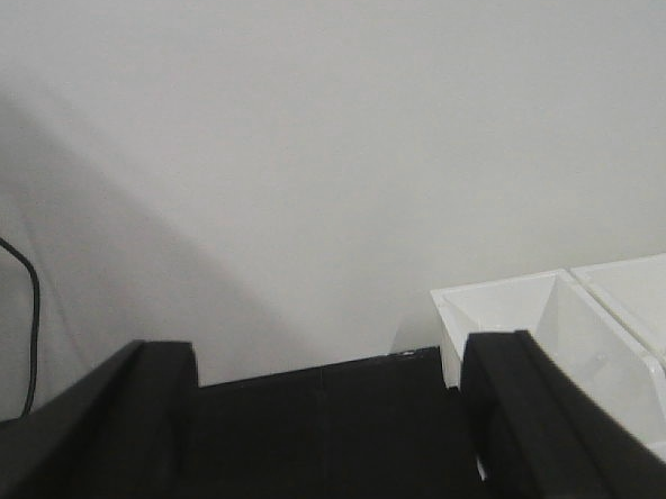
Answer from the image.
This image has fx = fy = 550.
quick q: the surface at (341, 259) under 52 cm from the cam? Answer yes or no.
no
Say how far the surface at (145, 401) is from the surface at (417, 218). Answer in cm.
roughly 59.5 cm
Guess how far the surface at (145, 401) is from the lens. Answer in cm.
roughly 9.3 cm
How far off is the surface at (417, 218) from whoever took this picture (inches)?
roughly 26.3 in
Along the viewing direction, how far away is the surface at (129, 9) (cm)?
roughly 57.1 cm
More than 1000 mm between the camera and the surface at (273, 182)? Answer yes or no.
no
